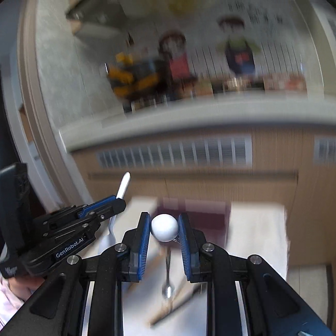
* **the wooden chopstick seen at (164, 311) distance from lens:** 8.7 inches.
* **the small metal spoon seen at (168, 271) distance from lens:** 12.1 inches.
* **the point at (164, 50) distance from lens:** 30.6 inches.
